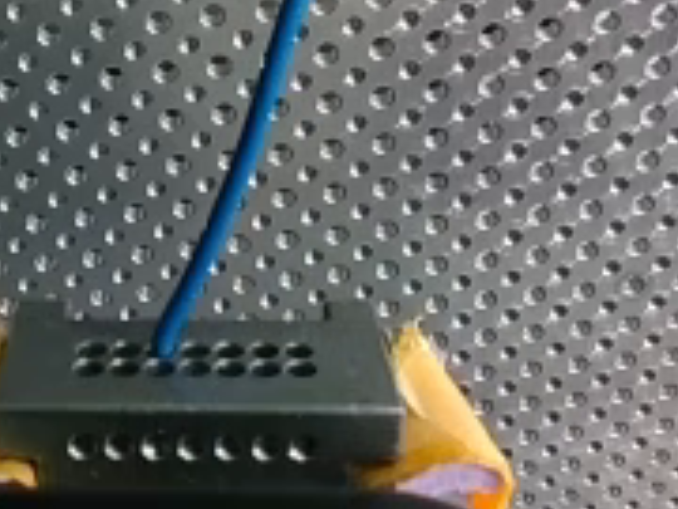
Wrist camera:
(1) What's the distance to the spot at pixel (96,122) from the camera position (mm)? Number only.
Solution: 423
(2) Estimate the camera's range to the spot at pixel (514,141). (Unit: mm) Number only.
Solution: 450
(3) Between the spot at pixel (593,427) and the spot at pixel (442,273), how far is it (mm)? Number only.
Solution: 116
